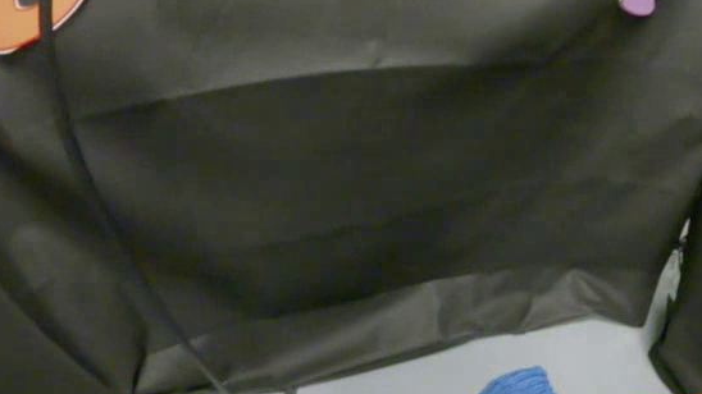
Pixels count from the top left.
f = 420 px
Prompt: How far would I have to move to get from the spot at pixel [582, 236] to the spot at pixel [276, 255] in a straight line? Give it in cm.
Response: about 68 cm

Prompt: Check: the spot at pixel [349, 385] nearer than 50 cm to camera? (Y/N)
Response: N

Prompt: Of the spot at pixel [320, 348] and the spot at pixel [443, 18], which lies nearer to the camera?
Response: the spot at pixel [443, 18]

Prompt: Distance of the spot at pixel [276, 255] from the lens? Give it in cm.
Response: about 79 cm

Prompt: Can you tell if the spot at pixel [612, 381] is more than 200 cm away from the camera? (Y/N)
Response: N

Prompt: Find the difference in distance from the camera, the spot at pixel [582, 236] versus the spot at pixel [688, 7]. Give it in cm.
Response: about 33 cm

